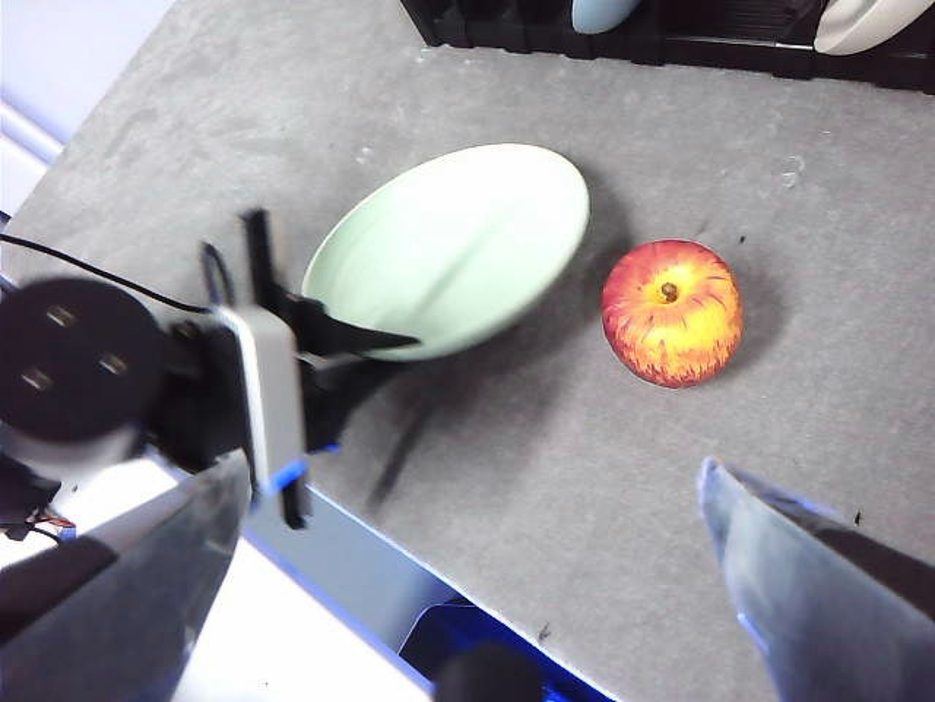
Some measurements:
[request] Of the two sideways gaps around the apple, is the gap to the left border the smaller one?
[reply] No.
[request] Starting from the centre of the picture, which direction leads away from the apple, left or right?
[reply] Left.
